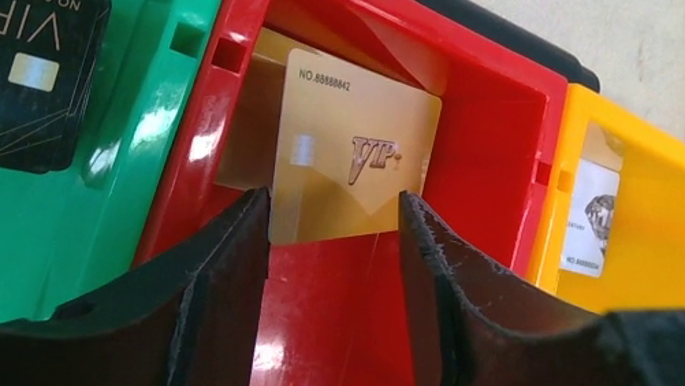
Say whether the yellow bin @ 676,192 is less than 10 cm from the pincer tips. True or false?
False

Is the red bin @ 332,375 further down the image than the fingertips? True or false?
True

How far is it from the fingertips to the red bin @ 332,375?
11.1 cm

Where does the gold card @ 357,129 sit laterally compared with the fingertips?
Right 0.7 cm

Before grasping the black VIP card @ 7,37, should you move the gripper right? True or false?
False

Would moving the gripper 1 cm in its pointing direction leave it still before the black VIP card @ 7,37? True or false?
True

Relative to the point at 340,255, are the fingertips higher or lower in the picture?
Higher

